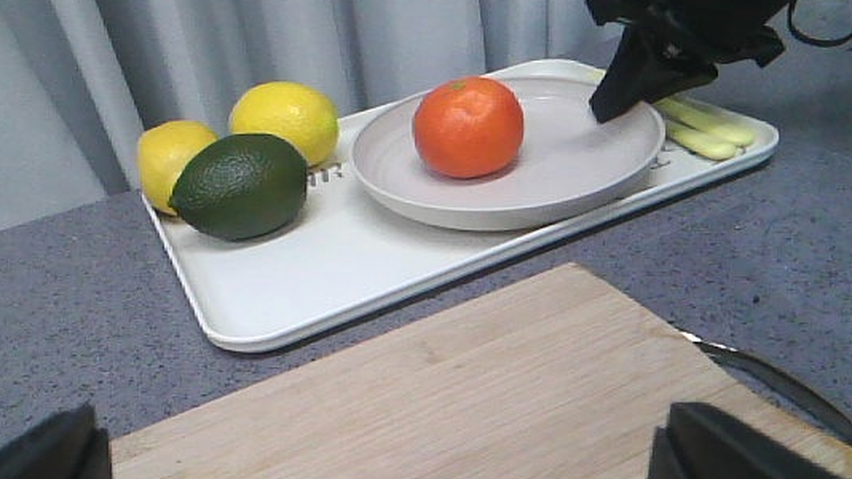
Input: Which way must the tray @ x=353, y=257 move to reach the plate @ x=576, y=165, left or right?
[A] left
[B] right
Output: [B]
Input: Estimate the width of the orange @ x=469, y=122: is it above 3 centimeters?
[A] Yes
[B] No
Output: [A]
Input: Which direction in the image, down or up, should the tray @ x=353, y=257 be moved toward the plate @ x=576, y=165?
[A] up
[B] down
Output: [A]
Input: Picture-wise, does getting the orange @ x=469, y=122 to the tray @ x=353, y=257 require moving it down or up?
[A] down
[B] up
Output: [A]
